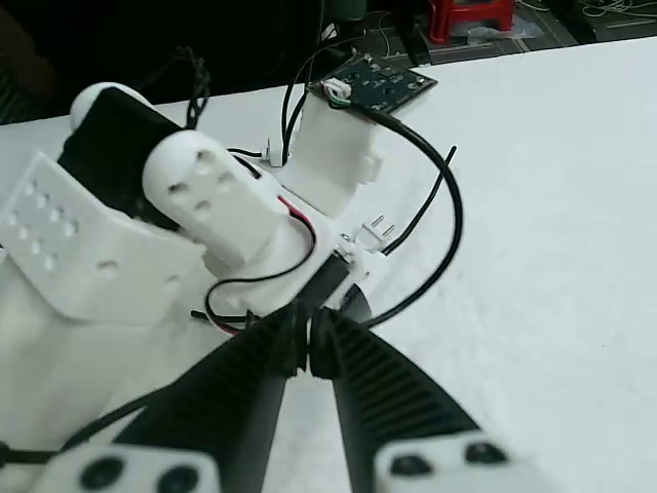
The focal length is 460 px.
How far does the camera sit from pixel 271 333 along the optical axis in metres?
0.118

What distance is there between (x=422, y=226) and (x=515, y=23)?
65.96 inches

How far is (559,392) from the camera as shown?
0.908ft

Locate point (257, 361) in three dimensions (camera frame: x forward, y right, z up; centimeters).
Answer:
(10.7, -1.9, -2.6)

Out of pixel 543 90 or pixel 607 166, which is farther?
pixel 543 90

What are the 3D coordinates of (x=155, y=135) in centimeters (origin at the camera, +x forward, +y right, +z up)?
(15.0, -6.0, 3.6)

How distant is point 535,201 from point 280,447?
259 millimetres

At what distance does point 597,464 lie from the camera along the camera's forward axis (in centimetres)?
25.2

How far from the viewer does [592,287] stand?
316 millimetres

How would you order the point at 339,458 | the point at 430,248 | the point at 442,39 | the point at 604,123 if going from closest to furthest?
the point at 339,458
the point at 430,248
the point at 604,123
the point at 442,39

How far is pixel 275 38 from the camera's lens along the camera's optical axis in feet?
2.012

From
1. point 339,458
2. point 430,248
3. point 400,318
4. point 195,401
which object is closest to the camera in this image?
point 195,401

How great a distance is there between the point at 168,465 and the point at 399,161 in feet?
1.174

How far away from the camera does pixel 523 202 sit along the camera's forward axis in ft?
1.198

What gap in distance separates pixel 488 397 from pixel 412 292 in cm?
8.4

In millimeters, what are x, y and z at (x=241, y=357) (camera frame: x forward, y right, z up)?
(107, -23, -26)

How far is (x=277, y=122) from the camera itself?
0.453 metres

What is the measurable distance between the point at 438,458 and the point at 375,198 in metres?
0.314

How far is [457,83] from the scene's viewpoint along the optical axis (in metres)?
0.464

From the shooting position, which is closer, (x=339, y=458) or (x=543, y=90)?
(x=339, y=458)

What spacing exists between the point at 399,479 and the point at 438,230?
295 mm

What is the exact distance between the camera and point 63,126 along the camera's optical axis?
18.89 inches

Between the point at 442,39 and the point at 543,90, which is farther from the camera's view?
the point at 442,39
